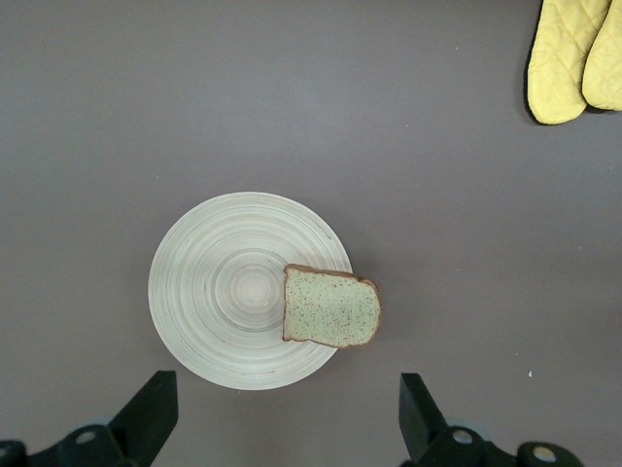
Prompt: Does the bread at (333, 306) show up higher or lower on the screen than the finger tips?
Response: higher

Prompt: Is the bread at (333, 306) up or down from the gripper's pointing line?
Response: down

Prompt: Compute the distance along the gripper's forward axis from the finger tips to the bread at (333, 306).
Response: approx. 367 mm

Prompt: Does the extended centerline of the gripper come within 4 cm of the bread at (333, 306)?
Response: no

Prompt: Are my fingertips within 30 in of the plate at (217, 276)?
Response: yes

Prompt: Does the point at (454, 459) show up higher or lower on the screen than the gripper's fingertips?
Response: lower

